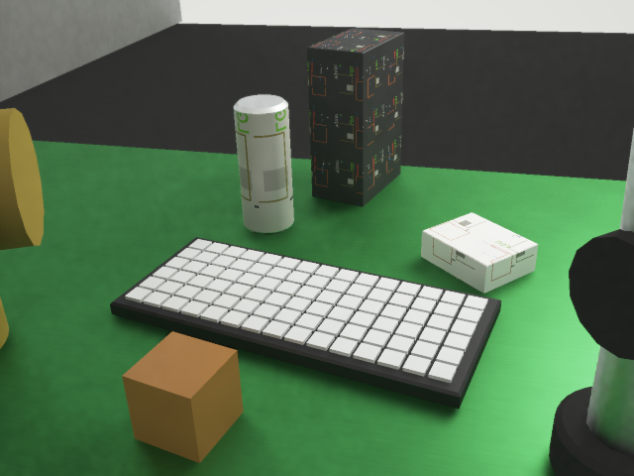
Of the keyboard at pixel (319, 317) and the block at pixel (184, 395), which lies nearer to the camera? the block
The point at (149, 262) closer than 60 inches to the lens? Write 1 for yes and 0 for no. 1
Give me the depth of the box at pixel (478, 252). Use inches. around 24.5 inches
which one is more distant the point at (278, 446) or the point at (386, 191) the point at (386, 191)
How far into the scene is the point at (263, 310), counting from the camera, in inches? around 22.5 inches
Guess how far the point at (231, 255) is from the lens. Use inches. around 25.8 inches
